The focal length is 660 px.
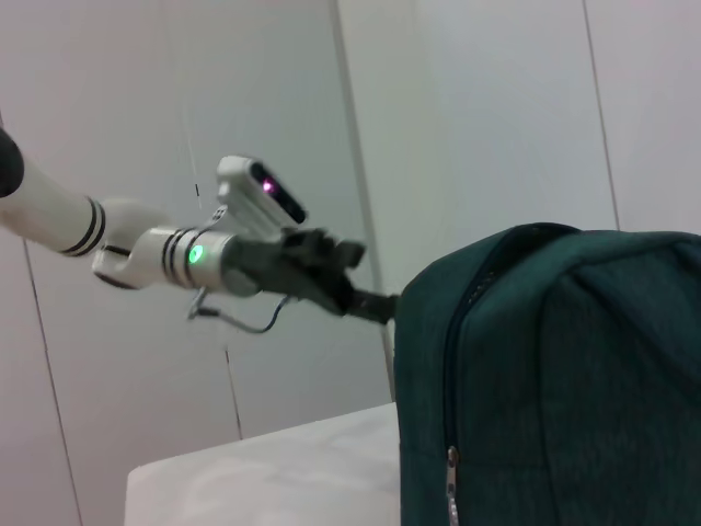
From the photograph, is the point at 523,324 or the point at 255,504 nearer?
the point at 523,324

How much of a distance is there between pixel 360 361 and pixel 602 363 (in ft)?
3.817

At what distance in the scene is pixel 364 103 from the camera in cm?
136.8

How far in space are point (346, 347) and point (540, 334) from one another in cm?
115.2

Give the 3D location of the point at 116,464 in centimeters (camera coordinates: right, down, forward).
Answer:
(-50.0, 41.3, 138.8)

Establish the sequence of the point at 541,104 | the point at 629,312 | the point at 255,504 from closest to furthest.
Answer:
the point at 629,312
the point at 255,504
the point at 541,104

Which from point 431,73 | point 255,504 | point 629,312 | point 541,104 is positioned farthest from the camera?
point 431,73

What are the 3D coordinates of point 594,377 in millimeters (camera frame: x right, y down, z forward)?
(117, 56, 332)

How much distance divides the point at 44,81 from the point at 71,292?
437 mm

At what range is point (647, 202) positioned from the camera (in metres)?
0.688

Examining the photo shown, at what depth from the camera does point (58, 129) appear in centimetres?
138.4

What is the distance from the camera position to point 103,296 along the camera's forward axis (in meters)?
1.388

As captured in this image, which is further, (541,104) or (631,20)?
(541,104)

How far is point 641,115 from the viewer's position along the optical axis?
677 millimetres

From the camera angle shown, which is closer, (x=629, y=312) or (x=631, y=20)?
(x=629, y=312)

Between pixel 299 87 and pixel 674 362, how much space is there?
1.245m

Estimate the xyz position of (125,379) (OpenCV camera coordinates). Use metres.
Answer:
(-0.485, 0.239, 1.393)

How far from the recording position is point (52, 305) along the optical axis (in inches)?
54.05

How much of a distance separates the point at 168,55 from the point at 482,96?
31.00 inches

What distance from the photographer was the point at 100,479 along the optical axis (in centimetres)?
138.3

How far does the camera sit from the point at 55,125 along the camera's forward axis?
138.3 cm

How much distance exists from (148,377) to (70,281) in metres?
0.255

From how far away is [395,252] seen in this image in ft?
4.358
